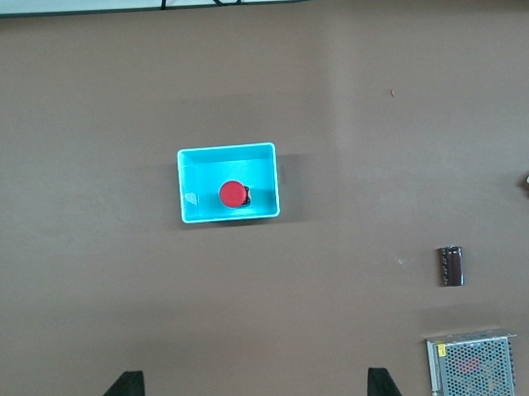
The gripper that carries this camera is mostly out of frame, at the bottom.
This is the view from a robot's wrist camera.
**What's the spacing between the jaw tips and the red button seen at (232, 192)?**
Around 398 millimetres.

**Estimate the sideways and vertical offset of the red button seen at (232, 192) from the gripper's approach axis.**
Left 61 millimetres; up 90 millimetres.

